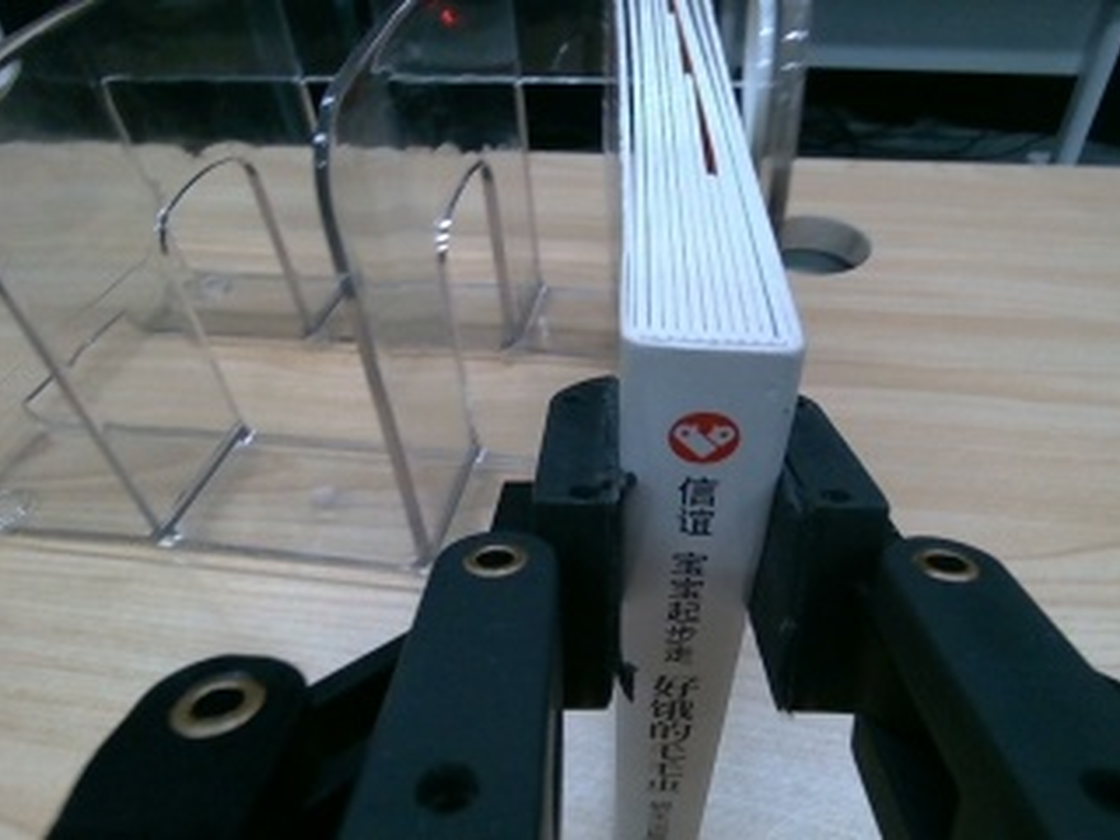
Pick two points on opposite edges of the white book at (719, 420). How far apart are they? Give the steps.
Actual size ≈ 1.6 cm
Endpoints: (621, 420), (789, 420)
Apparent size = 789 − 621 = 168 px
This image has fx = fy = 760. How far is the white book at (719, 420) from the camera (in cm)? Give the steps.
Depth = focal length × actual size ÷ apparent size = 760 × 1.6 ÷ 168 = 7.2 cm
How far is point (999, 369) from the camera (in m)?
0.264
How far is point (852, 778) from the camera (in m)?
0.166
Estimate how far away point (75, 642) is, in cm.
20.0
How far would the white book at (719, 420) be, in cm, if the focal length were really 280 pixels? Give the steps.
Depth = focal length × actual size ÷ apparent size = 280 × 1.6 ÷ 168 = 2.7 cm
